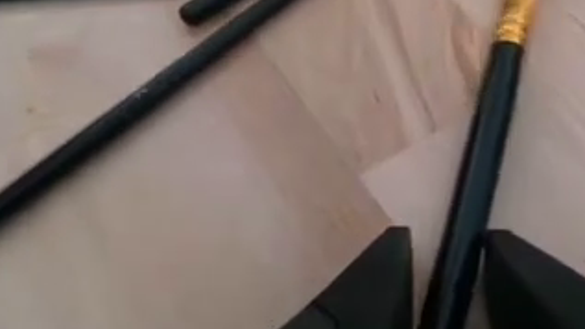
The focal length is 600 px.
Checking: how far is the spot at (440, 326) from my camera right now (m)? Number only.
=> 0.086
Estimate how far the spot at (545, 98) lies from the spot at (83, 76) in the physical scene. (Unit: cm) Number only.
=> 8.3
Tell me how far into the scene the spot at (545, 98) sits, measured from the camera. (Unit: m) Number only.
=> 0.101
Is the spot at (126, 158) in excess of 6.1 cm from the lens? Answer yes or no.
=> Yes
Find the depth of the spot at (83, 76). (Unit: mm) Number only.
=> 114
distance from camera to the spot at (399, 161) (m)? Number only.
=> 0.098
